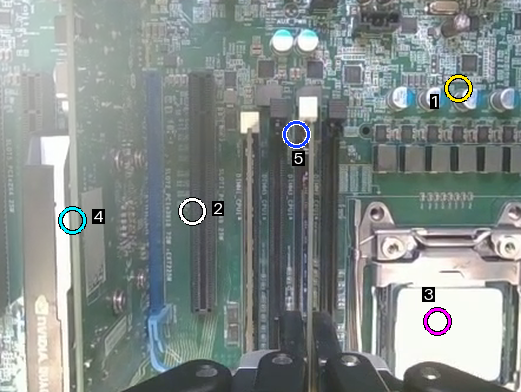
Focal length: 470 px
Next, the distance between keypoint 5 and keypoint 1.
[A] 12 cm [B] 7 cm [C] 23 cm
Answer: B
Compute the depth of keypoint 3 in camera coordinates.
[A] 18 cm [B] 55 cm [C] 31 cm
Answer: A
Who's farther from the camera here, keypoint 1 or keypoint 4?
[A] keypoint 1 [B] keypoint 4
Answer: A
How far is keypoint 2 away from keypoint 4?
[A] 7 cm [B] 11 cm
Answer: A
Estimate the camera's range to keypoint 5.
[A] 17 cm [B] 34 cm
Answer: A
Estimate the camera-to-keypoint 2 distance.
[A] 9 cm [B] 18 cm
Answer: B
